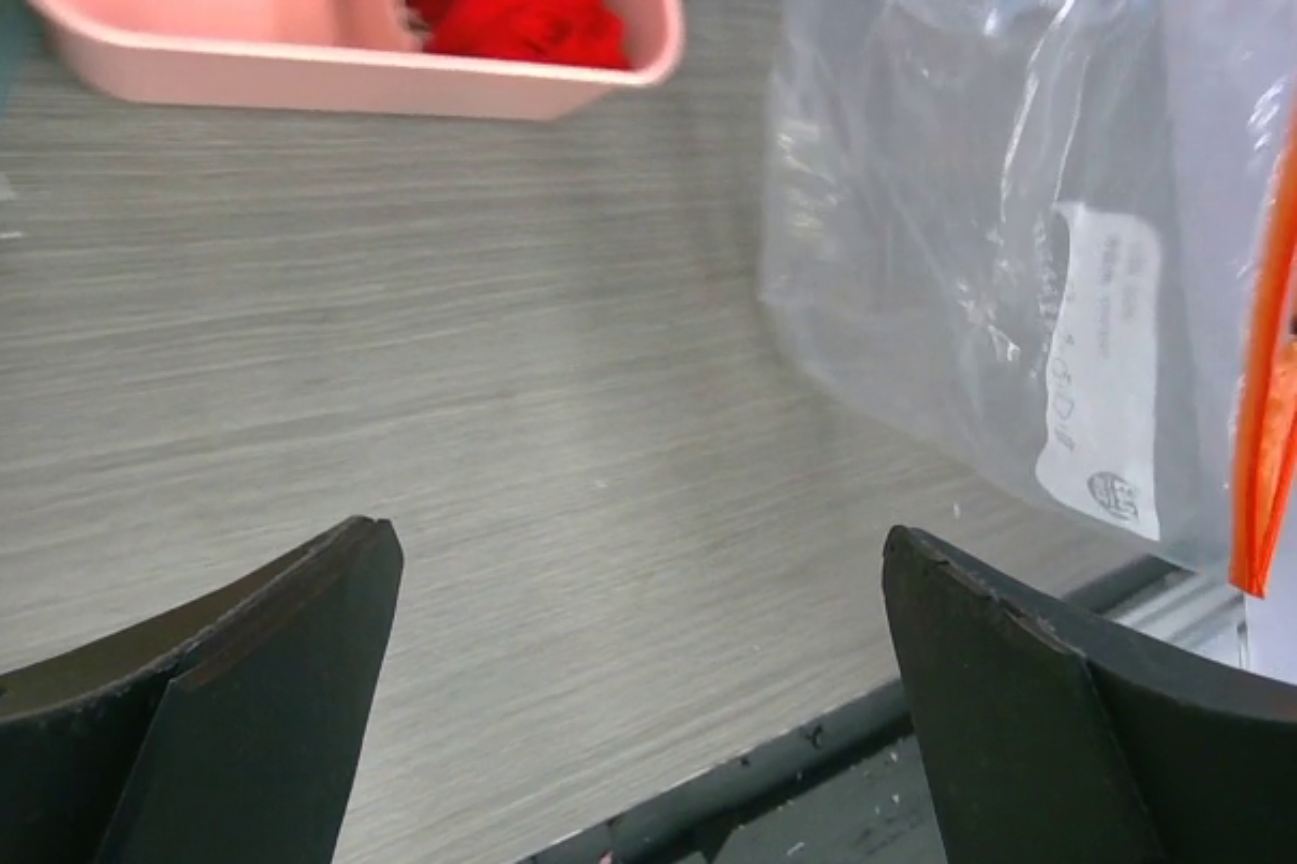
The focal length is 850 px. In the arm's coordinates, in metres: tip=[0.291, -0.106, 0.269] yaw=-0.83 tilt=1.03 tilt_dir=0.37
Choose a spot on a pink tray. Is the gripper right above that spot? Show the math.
Pink tray: pixel (170, 9)
Where the gripper would land: (332, 497)
Offset right in the image ≈ -0.068 m
Offset up in the image ≈ 0.194 m
Image right, in the arm's axes = (cos(yaw), sin(yaw)) = (cos(-0.83), sin(-0.83)) = (0.675, -0.738)
Image up, in the arm's axes = (-sin(yaw), cos(yaw)) = (0.738, 0.675)
Move = offset right · image right + offset up · image up = -0.068 · (0.675, -0.738) + 0.194 · (0.738, 0.675) = (0.097, 0.181) m
Goal = tip + move = (0.291, -0.106) + (0.097, 0.181) = (0.388, 0.075) m
Length of the move = √(0.097² + 0.181²) = 0.205 m
Lined up (within 0.02 m)? 0.205 ≥ 0.02, so no
